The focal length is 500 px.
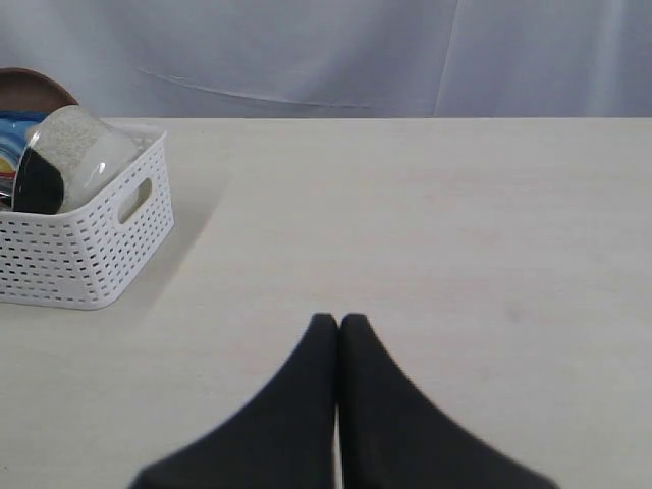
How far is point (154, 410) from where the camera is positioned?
310mm

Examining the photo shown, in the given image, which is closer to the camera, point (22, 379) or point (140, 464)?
point (140, 464)

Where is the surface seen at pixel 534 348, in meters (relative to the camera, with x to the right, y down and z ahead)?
(0.141, 0.084, 0.341)

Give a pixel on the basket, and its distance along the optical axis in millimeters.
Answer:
(71, 256), 354 millimeters

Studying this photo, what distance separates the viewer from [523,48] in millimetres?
930

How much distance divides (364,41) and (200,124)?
1.332ft

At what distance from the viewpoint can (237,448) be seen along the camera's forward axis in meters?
0.062

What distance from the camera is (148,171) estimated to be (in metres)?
0.417

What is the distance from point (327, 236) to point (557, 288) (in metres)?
0.192

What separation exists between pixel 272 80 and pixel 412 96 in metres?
0.274

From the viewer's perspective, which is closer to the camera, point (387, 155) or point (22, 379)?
point (22, 379)

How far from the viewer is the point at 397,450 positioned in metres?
0.063

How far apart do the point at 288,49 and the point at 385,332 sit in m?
0.710

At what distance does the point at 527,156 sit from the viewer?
56.7cm

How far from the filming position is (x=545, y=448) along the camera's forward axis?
0.929 ft

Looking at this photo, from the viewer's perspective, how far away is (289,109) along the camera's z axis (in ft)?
3.288

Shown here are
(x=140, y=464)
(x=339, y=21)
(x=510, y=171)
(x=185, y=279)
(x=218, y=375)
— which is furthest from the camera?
(x=339, y=21)

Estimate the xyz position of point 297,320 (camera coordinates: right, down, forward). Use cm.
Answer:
(-2.0, 7.0, 36.8)
